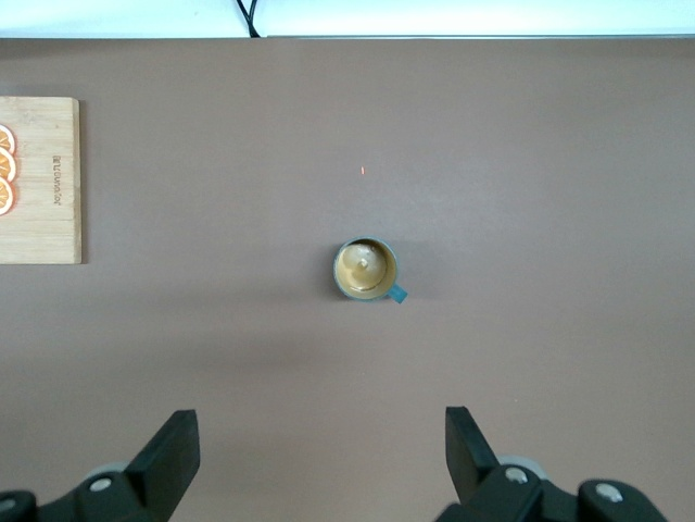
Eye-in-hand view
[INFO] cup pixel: [367, 271]
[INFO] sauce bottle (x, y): not visible
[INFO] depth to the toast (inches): not in this picture
